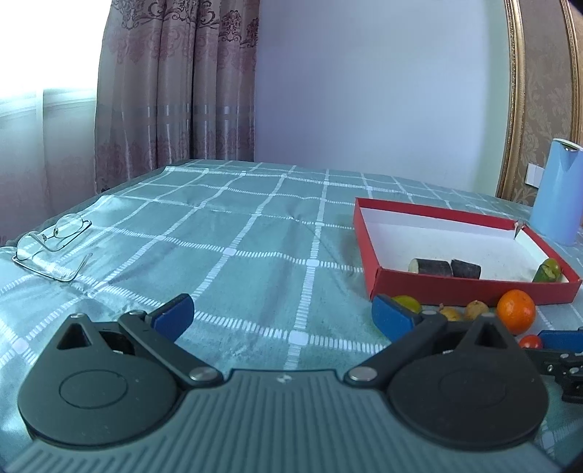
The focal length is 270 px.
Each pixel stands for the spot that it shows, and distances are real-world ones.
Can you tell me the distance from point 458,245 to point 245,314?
295 mm

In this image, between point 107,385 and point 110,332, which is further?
point 110,332

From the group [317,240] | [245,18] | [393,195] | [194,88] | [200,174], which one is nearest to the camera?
[317,240]

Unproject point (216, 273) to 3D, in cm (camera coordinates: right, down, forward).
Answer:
(-6.2, 3.9, 24.2)

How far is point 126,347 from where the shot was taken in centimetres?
8.1

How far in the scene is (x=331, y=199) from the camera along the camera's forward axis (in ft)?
1.485

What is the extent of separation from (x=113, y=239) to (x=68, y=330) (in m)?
0.247

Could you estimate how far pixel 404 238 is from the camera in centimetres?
32.6

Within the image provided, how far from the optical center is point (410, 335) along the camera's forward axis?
78 mm

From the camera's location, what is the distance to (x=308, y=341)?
0.172 metres

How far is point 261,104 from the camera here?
1.264 metres

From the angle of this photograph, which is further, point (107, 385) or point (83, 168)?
point (83, 168)

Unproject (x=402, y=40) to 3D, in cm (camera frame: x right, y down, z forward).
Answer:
(50.9, -82.5, 88.1)

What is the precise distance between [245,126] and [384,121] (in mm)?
685

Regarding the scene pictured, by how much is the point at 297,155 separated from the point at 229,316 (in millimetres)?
1180

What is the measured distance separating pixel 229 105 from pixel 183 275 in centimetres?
114.1

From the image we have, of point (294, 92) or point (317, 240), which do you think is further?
point (294, 92)

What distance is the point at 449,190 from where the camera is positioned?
0.614 meters

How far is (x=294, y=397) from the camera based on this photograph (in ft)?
0.174

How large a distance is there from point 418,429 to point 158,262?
25.7 cm

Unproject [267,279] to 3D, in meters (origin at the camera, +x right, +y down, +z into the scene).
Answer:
(-0.015, 0.043, 0.239)

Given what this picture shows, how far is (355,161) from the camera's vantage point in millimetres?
1178

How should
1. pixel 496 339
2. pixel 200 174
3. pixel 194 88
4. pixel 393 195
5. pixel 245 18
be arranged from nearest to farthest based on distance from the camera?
pixel 496 339 < pixel 393 195 < pixel 200 174 < pixel 194 88 < pixel 245 18
